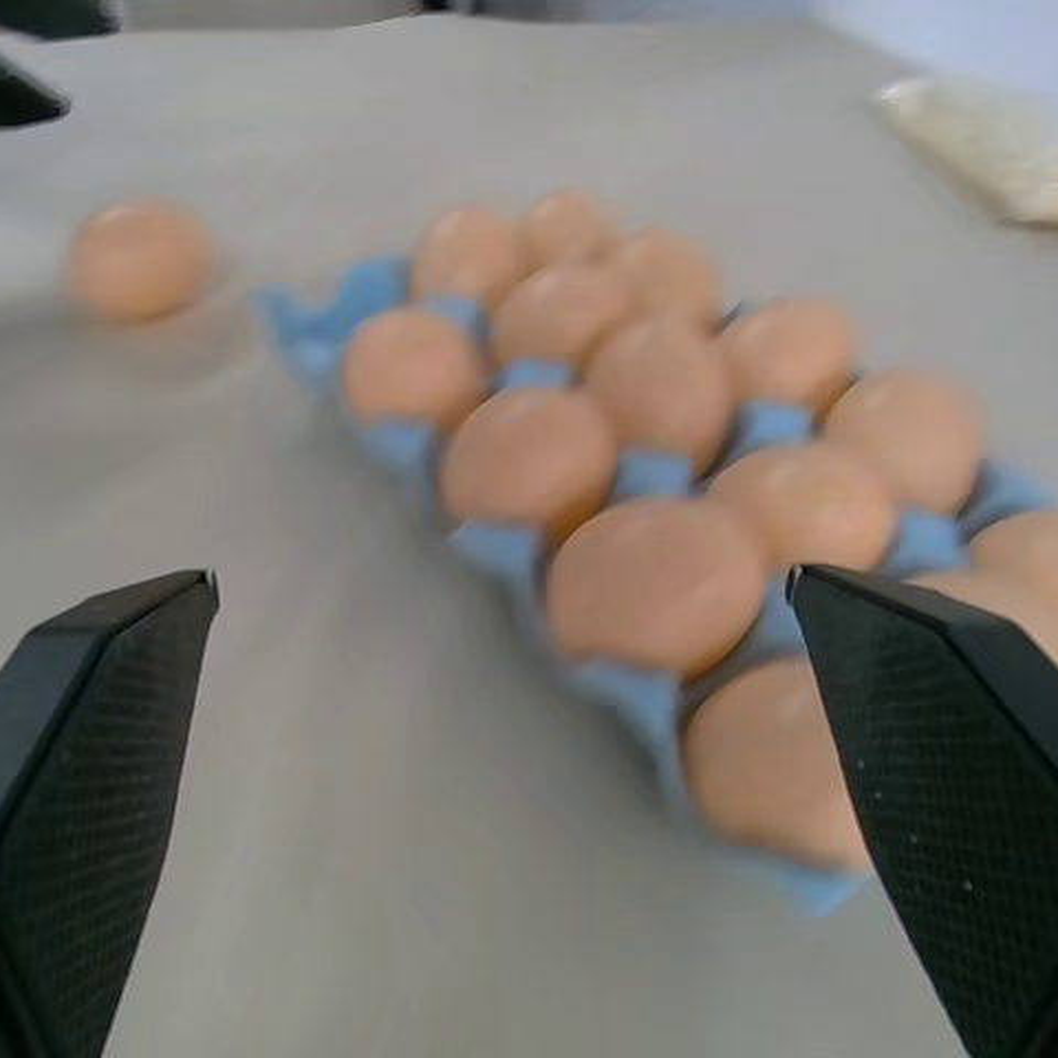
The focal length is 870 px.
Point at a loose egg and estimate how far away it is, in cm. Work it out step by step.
Location: (139, 258)
Opposite edges: (142, 201), (142, 325)
Apparent size = 325 − 201 = 124 px
Actual size ≈ 4.3 cm
Depth = focal length × actual size / apparent size = 870 × 4.3 / 124 = 30.2 cm
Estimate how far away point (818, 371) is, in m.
0.251
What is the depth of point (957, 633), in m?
0.074
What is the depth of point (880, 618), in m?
0.083
